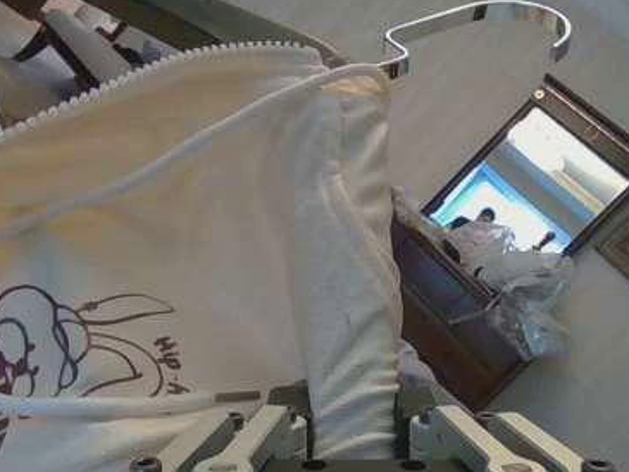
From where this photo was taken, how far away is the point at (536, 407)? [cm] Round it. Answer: Somewhere near 321 centimetres.
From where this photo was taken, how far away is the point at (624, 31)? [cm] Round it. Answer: Somewhere near 339 centimetres.
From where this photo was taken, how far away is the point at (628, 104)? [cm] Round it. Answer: Somewhere near 333 centimetres.
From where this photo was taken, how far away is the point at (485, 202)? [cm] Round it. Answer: Somewhere near 345 centimetres.
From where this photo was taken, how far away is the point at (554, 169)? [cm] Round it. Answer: Somewhere near 336 centimetres.
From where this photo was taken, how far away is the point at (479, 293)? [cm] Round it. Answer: Somewhere near 294 centimetres.
